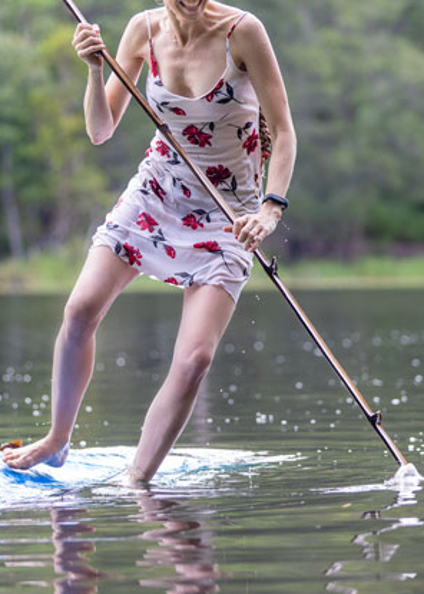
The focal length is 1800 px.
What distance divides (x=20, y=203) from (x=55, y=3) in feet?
18.8

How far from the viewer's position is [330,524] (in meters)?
5.24

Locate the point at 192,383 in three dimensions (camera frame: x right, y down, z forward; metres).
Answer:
(-0.06, 0.29, 6.00)

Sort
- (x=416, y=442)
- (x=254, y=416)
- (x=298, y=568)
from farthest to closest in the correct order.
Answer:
(x=254, y=416), (x=416, y=442), (x=298, y=568)

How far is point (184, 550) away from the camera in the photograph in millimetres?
4816

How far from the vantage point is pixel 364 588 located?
13.8 ft

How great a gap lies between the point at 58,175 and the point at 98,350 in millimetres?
26292

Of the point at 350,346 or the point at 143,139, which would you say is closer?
the point at 350,346

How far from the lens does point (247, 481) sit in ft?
20.8

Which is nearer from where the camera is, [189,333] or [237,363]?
[189,333]

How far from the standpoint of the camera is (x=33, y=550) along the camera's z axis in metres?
4.88

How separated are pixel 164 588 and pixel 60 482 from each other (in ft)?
7.01

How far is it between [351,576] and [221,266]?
6.11ft

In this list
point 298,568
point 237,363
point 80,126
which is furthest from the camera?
point 80,126

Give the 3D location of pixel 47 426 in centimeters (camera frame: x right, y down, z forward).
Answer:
(-77, 61, 852)

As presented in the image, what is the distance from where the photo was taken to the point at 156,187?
6.15 meters

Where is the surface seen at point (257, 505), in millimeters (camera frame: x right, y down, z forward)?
(142, 656, 5690)

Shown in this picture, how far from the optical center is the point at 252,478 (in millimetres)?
6432

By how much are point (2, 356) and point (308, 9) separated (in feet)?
99.8

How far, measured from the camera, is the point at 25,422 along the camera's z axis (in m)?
8.77

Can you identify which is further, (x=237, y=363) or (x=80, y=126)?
(x=80, y=126)

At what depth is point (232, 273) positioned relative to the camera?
6.04 m

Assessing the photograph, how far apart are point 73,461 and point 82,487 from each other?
524 mm
